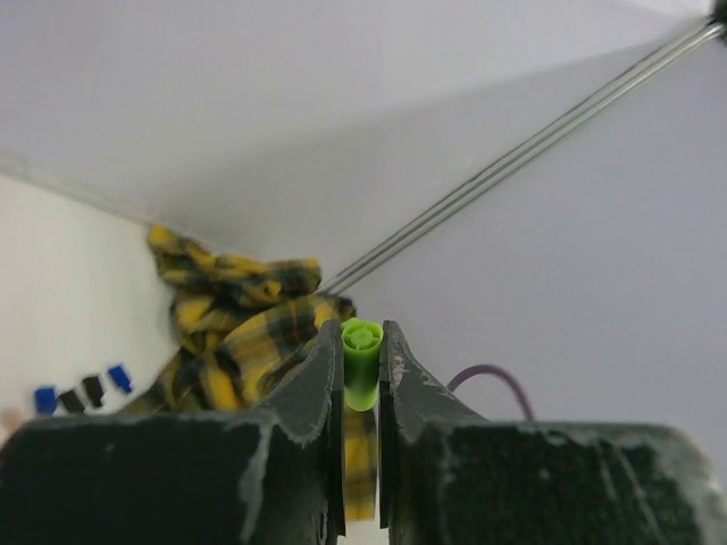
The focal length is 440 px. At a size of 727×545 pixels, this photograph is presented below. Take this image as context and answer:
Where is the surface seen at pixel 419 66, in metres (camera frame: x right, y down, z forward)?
(0.070, -0.292, 0.628)

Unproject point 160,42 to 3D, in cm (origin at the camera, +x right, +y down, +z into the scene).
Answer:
(-21.9, -24.0, 45.8)

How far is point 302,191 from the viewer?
75.2 centimetres

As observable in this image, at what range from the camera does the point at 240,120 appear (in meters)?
0.582

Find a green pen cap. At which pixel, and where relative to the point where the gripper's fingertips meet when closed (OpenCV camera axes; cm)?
(362, 354), offset (0.0, 0.5, -2.2)

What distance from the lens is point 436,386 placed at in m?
0.090

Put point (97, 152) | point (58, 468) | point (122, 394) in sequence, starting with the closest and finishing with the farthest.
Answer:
point (58, 468) < point (122, 394) < point (97, 152)

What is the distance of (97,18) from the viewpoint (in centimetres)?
41.7

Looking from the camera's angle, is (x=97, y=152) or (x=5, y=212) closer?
(x=5, y=212)

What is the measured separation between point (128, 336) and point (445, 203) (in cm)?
66.4

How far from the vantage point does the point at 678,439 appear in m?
0.033

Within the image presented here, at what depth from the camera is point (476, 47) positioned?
0.640 metres

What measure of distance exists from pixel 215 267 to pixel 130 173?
6.57 inches

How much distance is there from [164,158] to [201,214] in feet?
0.429

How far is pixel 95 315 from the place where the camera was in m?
0.494

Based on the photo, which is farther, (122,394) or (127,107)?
(127,107)

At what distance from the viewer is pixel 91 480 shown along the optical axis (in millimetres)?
31

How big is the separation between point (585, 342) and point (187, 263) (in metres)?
0.680
